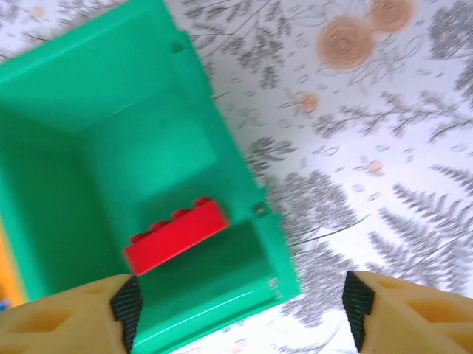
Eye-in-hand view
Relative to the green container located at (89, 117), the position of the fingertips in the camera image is lower.
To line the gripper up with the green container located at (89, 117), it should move 11.0 cm to the left and 2.2 cm up.
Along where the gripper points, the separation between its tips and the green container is 14.1 cm.
